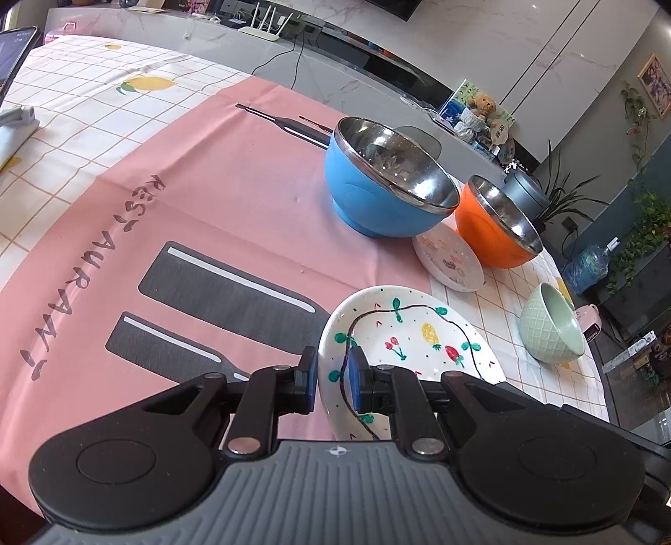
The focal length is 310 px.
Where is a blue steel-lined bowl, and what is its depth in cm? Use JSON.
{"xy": [378, 188], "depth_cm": 20.9}
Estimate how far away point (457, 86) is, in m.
1.33
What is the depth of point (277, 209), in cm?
23.7
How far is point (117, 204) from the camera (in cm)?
16.7
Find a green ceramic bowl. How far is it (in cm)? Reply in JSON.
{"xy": [548, 330], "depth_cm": 25.1}
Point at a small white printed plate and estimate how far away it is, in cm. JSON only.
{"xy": [449, 260], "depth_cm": 31.1}
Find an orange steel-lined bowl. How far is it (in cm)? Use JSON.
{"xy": [494, 227], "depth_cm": 29.1}
